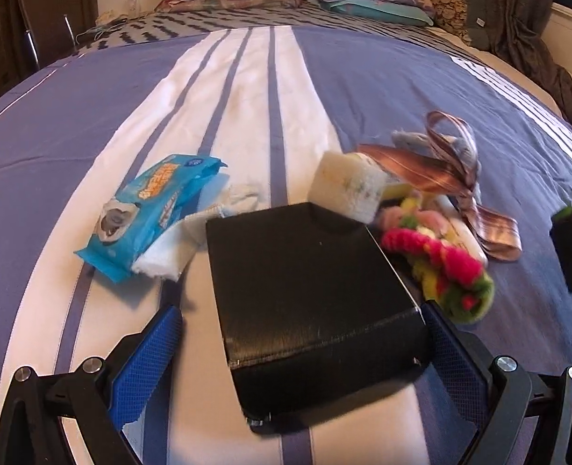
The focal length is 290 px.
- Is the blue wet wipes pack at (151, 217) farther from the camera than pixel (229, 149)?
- No
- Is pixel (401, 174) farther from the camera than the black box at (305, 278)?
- Yes
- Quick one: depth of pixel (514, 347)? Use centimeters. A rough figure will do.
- 10cm
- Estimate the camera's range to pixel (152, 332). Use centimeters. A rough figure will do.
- 9cm
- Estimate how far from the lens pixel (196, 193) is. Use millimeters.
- 164mm
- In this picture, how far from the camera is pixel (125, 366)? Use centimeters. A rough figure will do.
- 7cm
